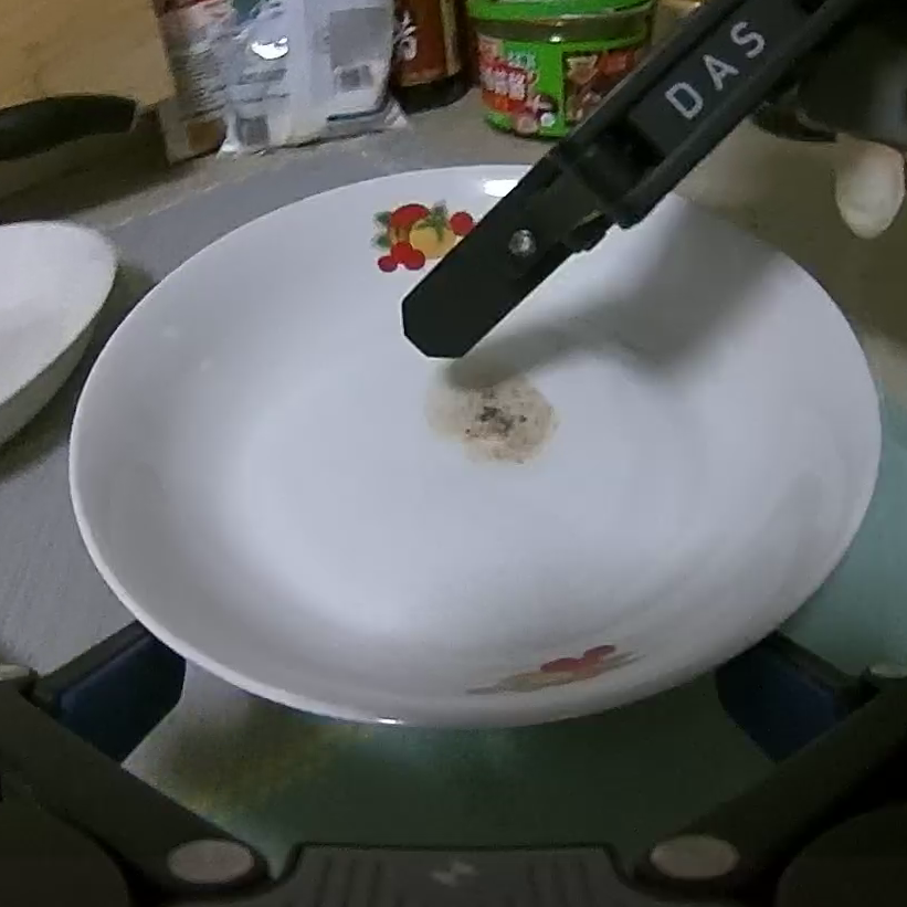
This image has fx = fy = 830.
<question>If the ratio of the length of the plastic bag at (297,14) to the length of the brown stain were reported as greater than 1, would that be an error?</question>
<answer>no</answer>
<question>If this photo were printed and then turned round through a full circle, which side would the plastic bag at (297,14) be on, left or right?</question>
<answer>left</answer>
